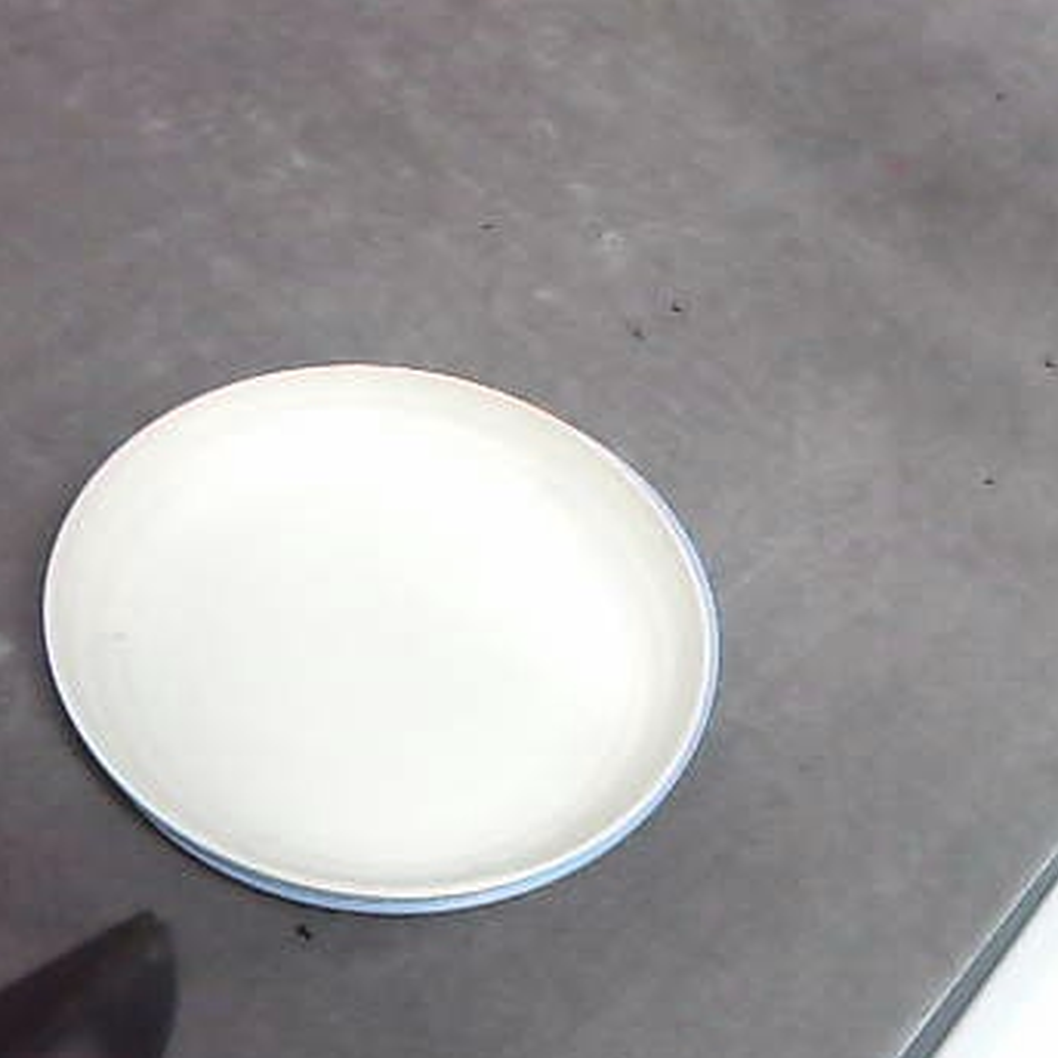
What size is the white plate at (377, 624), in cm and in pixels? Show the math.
Actual size ≈ 21.3 cm
Edges: (41, 609), (717, 670)
Size in pixels = sqrt((717 - 41)^2 + (670 - 609)^2) = 679 px
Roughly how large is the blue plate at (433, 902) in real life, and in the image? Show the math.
Actual size ≈ 21.3 cm
Edges: (40, 613), (716, 666)
Size in pixels = sqrt((716 - 40)^2 + (666 - 613)^2) = 678 px
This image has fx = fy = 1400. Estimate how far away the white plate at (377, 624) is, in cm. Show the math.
Distance = focal length * actual size / size in pixels = 1400 * 21.3 / 679 = 43.9 cm
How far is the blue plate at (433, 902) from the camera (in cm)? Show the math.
Distance = focal length * actual size / size in pixels = 1400 * 21.3 / 678 = 44.0 cm
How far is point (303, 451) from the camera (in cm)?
49.3
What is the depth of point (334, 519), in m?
0.487
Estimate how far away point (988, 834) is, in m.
0.476
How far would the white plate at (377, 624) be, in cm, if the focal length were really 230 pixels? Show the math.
Distance = focal length * actual size / size in pixels = 230 * 21.3 / 679 = 7.2 cm
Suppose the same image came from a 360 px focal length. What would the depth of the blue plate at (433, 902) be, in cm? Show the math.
Distance = focal length * actual size / size in pixels = 360 * 21.3 / 678 = 11.3 cm
